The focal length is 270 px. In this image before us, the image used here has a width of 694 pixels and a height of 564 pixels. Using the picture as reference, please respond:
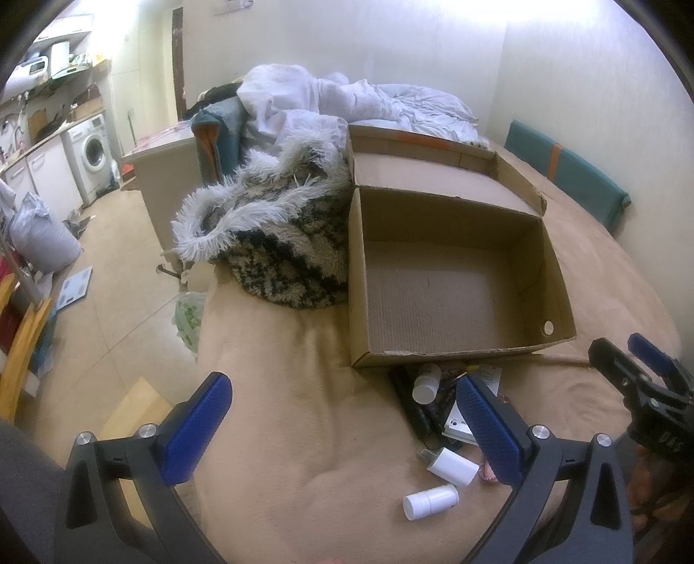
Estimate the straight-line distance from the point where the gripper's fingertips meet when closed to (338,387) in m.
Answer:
0.16

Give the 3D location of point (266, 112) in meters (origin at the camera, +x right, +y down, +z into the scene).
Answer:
(-0.175, -0.412, 0.485)

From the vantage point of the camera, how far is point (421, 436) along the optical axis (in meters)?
0.24

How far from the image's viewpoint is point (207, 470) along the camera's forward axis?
19.8 cm

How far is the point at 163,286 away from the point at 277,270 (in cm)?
94.2

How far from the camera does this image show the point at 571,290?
420mm

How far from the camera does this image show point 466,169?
0.42 metres

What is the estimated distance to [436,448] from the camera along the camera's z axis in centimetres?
23.4

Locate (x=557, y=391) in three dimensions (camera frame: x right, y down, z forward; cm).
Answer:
(30.9, 14.0, 27.6)

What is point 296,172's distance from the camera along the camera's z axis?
0.35 meters

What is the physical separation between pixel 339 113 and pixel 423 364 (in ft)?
2.92

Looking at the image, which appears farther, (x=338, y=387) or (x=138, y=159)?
(x=138, y=159)

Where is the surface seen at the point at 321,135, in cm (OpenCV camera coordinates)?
(-3.3, -22.8, 33.4)

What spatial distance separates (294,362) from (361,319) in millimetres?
104

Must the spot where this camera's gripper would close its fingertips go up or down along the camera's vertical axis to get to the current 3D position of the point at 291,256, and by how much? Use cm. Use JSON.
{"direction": "up", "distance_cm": 8.2}

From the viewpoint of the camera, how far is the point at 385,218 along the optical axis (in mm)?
327

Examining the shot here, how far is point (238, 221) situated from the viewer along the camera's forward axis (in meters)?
0.33

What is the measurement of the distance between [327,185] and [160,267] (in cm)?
107.9

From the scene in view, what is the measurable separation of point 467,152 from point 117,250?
167.5 cm

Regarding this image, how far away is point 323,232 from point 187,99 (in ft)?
5.49

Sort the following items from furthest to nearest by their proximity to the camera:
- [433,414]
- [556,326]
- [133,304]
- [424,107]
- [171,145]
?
[424,107], [133,304], [171,145], [556,326], [433,414]

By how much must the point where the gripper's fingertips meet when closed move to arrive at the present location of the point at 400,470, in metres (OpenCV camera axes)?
(0.055, 0.137, 0.088)

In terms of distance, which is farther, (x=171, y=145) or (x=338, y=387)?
(x=171, y=145)

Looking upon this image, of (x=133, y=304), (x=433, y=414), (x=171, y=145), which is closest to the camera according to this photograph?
(x=433, y=414)

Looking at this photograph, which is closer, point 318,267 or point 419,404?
point 419,404

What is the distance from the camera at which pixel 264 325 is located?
0.33 meters

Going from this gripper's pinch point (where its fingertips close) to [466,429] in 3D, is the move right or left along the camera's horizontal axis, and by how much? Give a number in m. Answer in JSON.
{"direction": "right", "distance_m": 0.116}
